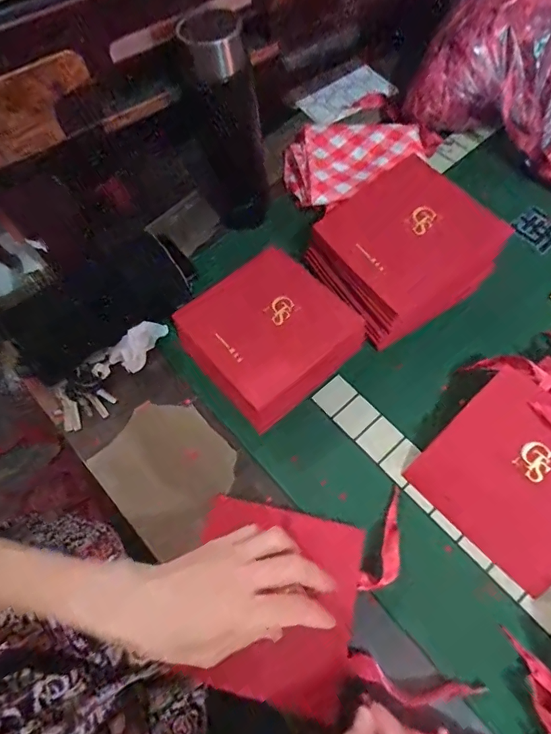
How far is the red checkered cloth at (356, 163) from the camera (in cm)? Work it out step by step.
Opposite edges: (283, 162), (426, 156)
Physical size ≈ 18.5 cm
Apparent size = √((426 - 283)² + (162 - 156)²) = 143 px
Focal length ≈ 430 px
Depth = focal length × physical size / apparent size = 430 × 18.5 / 143 = 55.6 cm
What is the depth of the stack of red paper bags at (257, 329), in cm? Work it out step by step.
Opposite edges: (214, 384), (324, 285)
Physical size ≈ 15.5 cm
Apparent size = √((324 - 214)² + (384 - 285)²) = 148 px
Depth = focal length × physical size / apparent size = 430 × 15.5 / 148 = 45.0 cm
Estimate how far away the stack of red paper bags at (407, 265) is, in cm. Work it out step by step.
Opposite edges: (367, 338), (506, 222)
Physical size ≈ 18.9 cm
Apparent size = √((506 - 367)² + (338 - 222)²) = 181 px
Depth = focal length × physical size / apparent size = 430 × 18.9 / 181 = 44.9 cm
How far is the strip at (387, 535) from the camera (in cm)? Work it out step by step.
Opposite edges: (399, 489), (358, 591)
Physical size ≈ 9.5 cm
Apparent size = √((399 - 358)² + (591 - 489)²) = 110 px
Depth = focal length × physical size / apparent size = 430 × 9.5 / 110 = 37.1 cm
